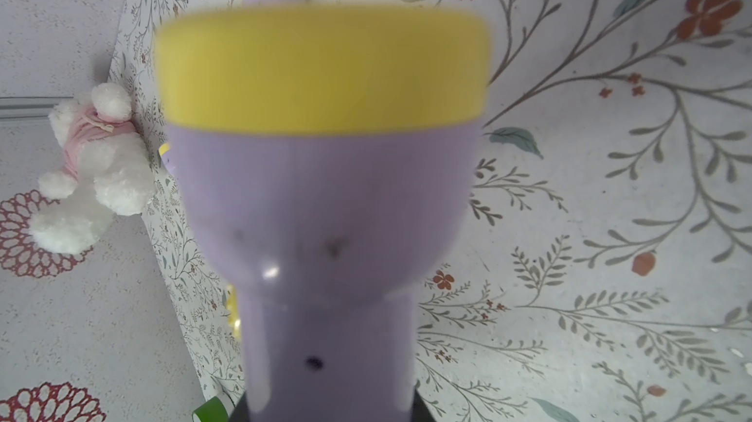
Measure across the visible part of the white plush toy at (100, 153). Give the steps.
Actual size ≈ 25.3 cm
Opposite edges: (84, 251), (113, 83)
Apparent size = √((113 - 84)² + (251 - 83)²) = 170 px
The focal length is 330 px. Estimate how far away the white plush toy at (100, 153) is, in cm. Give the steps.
Depth = focal length · actual size / apparent size = 330 · 25.3 / 170 = 49.1 cm
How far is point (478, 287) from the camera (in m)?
0.210
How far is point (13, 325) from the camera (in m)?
0.604
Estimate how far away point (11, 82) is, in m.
0.606
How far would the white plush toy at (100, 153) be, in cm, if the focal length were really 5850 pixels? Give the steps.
Depth = focal length · actual size / apparent size = 5850 · 25.3 / 170 = 870.6 cm
